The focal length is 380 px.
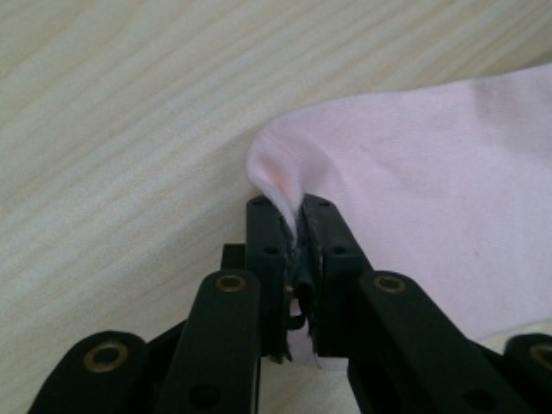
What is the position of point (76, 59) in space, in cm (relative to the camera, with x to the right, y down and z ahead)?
(-6.7, -5.0, 12.2)

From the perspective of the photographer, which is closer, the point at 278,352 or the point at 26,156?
the point at 278,352

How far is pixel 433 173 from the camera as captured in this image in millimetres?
109

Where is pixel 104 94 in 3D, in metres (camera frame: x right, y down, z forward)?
(-0.057, -0.037, 0.120)

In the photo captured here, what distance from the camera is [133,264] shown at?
0.11 metres

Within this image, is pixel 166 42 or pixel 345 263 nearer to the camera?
pixel 345 263

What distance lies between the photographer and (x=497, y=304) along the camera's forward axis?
0.10 m

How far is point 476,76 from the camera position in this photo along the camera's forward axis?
137 millimetres

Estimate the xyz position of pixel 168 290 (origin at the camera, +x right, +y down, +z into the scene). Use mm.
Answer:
(-32, 25, 108)

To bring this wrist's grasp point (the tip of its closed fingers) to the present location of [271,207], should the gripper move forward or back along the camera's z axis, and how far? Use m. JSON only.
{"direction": "back", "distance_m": 0.018}

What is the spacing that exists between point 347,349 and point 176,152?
0.252 feet

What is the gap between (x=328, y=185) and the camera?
0.10m

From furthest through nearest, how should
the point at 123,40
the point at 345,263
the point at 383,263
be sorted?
the point at 123,40, the point at 383,263, the point at 345,263

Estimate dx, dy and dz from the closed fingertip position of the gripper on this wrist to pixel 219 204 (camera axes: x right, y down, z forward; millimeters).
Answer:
(-21, -8, 2)

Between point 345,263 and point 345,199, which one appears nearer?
point 345,263

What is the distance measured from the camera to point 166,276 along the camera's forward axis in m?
0.11

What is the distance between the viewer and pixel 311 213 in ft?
0.31

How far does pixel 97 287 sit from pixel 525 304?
11.7 cm

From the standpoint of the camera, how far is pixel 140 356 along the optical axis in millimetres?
58

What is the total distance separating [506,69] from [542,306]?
0.285 ft

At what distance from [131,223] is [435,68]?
11.8cm

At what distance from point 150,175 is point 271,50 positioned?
6.1 centimetres

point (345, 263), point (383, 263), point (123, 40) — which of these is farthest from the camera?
point (123, 40)

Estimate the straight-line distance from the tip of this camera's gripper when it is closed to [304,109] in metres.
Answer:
0.04

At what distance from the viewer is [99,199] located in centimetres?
11.2

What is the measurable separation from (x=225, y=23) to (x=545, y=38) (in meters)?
0.12

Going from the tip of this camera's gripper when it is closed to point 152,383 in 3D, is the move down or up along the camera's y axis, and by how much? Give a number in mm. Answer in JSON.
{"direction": "down", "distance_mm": 22}
